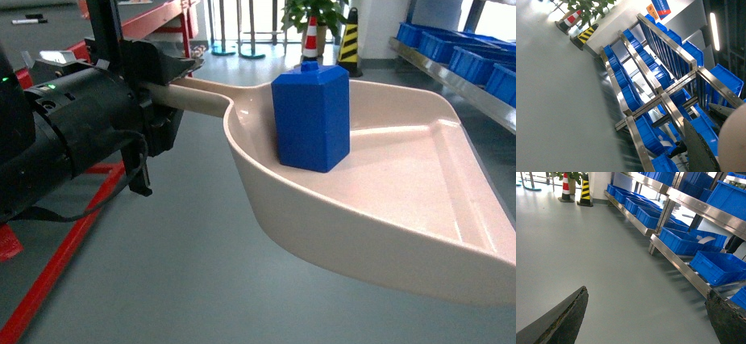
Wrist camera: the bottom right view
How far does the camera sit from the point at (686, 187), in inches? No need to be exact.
70 inches.
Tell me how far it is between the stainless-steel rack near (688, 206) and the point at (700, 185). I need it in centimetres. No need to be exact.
82 centimetres.
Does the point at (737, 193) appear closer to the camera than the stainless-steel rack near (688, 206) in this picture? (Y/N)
Y.
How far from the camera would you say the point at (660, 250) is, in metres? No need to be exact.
1.69 metres.
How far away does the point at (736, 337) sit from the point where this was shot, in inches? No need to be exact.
3 inches.
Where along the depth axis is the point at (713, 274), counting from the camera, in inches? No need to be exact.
50 inches.
